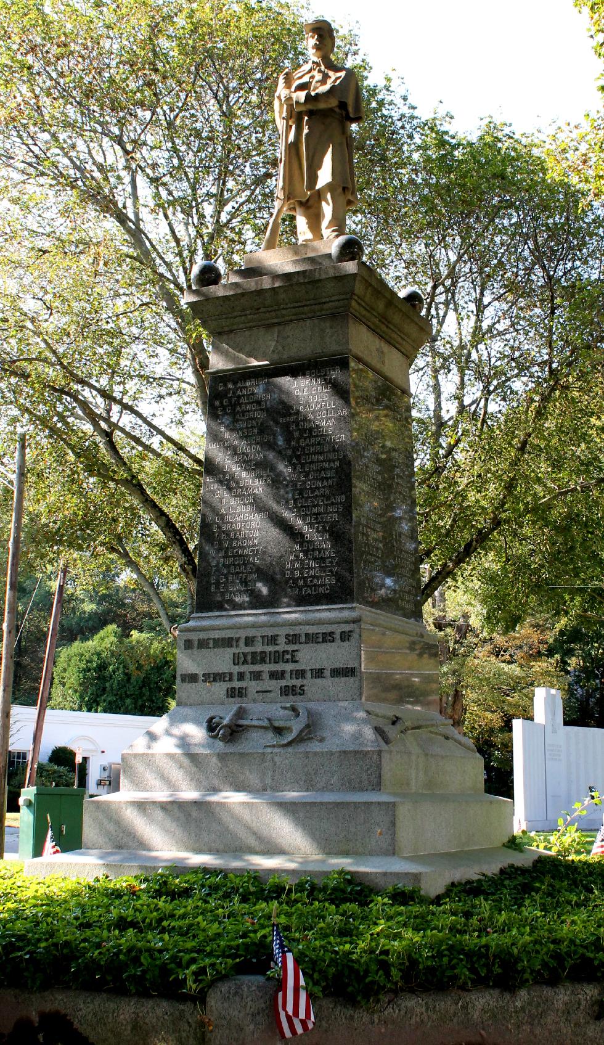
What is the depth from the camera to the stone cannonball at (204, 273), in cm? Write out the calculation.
Edge pixels: (190, 275), (222, 275)
Physical span across the view: about 27.4 cm
Span in pixels = 222 - 190 = 32 px
Focal length: about 1060 px
Distance = focal length * physical span / span in pixels = 1060 * 27.4 / 32 = 907.6 cm
